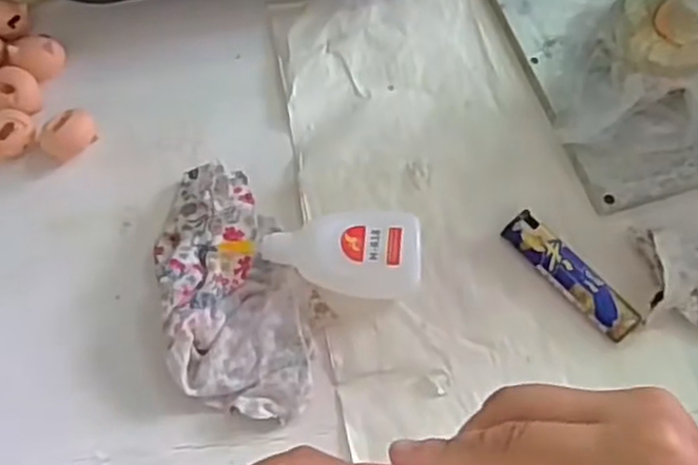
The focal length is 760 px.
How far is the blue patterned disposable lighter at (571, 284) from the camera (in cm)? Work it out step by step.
Edge pixels: (511, 219), (630, 332)
Physical size ≈ 8.6 cm
Apparent size = sqrt((630 - 511)^2 + (332 - 219)^2) = 164 px
Distance = focal length * physical size / apparent size = 760 * 8.6 / 164 = 39.9 cm
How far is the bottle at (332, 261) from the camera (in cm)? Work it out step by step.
Edge pixels: (220, 252), (421, 252)
Physical size ≈ 10.4 cm
Apparent size = 421 - 220 = 201 px
Distance = focal length * physical size / apparent size = 760 * 10.4 / 201 = 39.3 cm
